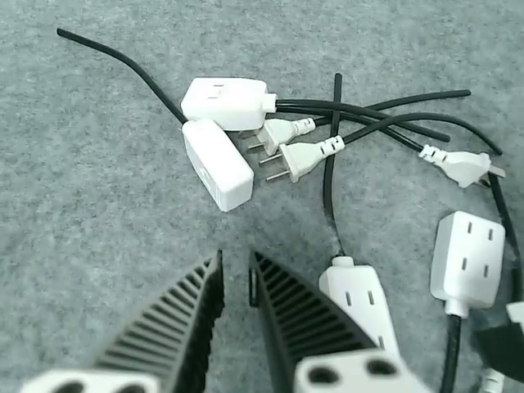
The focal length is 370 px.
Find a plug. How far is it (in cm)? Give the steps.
Position in the image: (300, 157)
Edge pixels: (293, 144), (311, 170)
Span in the image = sqrt((311 - 293)^2 + (170 - 144)^2) = 32 px
Physical span: about 2.0 cm
Distance = focal length * physical span / span in the image = 370 * 2.0 / 32 = 23.1 cm
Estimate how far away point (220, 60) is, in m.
0.266
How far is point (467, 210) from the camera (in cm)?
23.5
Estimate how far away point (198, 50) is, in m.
0.267
